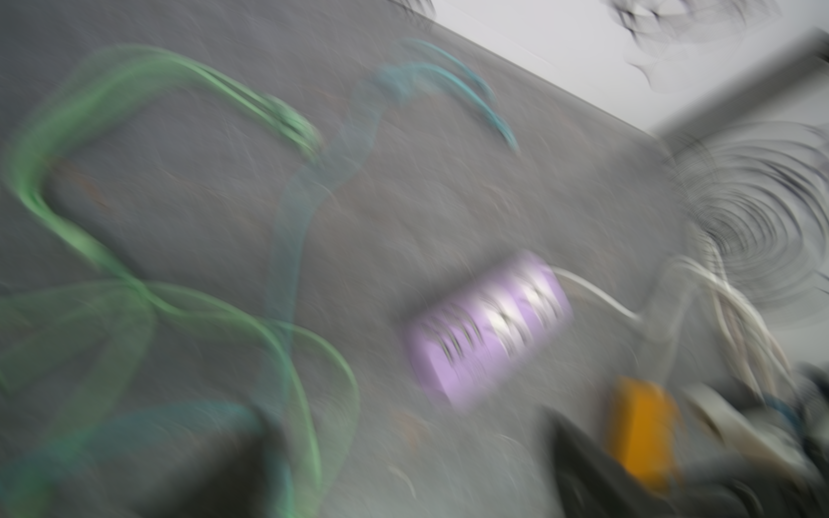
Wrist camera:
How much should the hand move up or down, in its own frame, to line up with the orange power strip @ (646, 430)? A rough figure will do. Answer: down: 15 cm
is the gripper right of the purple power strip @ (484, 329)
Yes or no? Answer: no
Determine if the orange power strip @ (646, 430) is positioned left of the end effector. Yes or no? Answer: no
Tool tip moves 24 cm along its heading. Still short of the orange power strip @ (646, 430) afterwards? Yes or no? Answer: no
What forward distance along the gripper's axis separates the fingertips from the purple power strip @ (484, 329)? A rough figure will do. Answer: 12 cm
